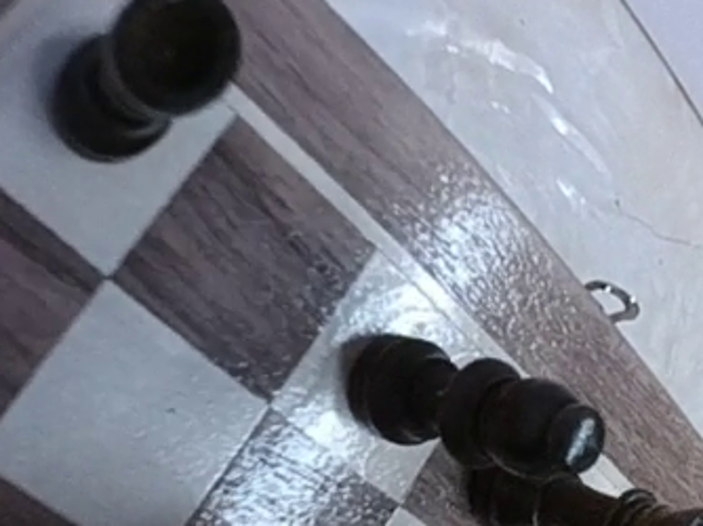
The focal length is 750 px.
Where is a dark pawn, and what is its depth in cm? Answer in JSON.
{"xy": [508, 419], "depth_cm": 8.3}
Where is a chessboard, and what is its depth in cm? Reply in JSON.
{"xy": [34, 398], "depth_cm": 9.4}
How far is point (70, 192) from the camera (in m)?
0.096
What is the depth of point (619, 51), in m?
0.177
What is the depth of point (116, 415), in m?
0.098
